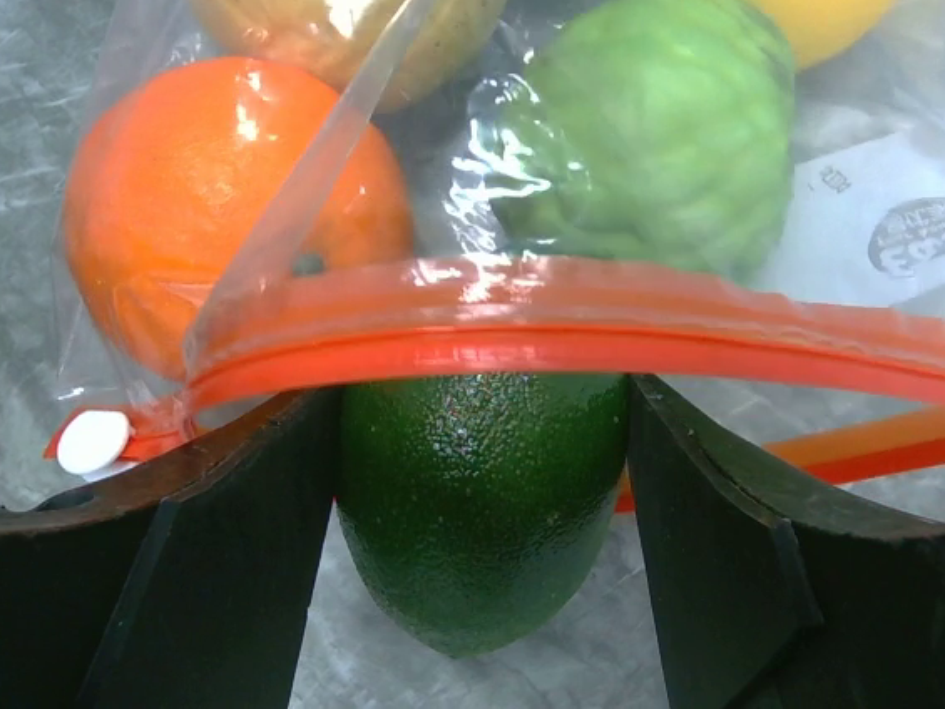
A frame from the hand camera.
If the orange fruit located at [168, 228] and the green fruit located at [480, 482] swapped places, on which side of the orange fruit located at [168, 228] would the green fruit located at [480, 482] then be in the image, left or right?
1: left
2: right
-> 1: left
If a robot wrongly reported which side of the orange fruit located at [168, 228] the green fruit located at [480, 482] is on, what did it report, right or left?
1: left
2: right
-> 1: left
